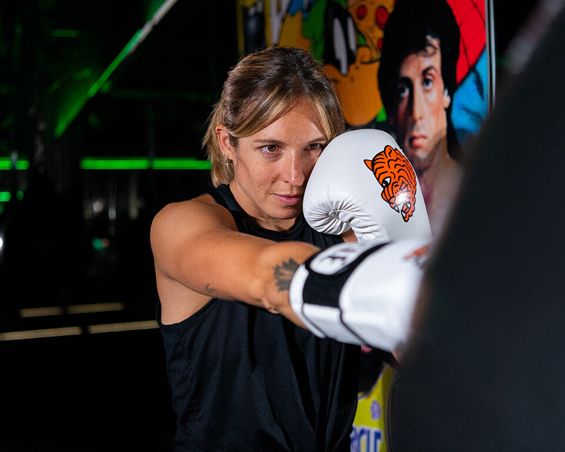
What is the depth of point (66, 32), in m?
5.781
